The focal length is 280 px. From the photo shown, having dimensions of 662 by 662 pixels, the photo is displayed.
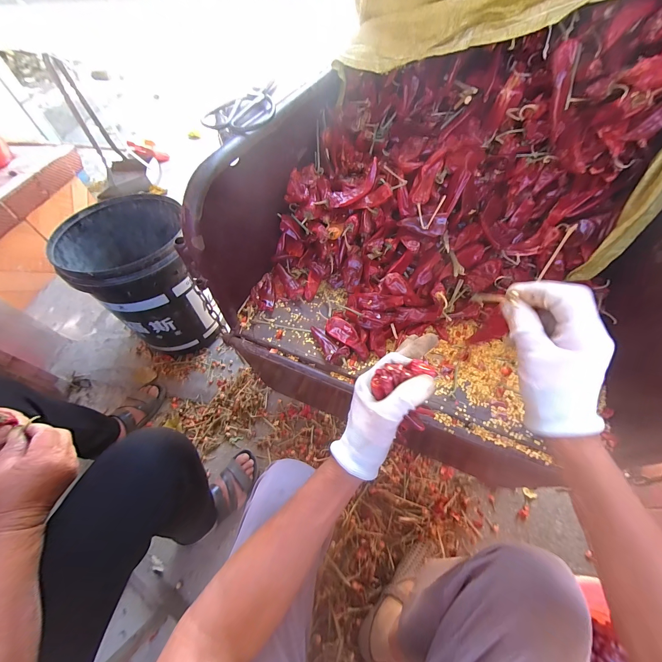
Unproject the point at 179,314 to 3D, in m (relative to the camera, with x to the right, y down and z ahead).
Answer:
(-0.405, -0.044, 0.751)

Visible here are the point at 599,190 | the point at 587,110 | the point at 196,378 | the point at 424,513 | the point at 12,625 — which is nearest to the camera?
the point at 12,625

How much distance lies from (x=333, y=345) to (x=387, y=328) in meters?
0.084

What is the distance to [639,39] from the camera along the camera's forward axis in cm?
31.7

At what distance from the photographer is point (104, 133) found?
1321 millimetres

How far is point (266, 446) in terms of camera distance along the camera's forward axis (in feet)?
2.559

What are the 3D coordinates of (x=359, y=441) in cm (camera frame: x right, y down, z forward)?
(2.9, 11.0, 28.0)

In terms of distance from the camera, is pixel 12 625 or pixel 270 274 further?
pixel 270 274

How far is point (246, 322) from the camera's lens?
0.454 metres

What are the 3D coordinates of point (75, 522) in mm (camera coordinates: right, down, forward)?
(-301, 226, 332)

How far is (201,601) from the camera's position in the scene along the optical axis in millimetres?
268

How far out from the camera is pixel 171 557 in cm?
64.2

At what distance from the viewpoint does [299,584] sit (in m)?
0.283

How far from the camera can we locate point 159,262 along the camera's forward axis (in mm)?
624

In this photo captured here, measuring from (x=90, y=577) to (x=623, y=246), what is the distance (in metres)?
0.796

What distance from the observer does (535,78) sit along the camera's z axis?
38.7 centimetres

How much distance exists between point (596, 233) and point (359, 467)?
0.502 metres

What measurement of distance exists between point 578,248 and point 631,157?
12.7 centimetres

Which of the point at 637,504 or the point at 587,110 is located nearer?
the point at 637,504

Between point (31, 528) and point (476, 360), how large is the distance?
1.898 ft

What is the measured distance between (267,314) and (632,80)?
1.762ft

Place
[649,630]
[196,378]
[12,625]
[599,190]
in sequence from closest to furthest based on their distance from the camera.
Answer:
[649,630], [12,625], [599,190], [196,378]

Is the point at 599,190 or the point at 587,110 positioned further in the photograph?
the point at 599,190
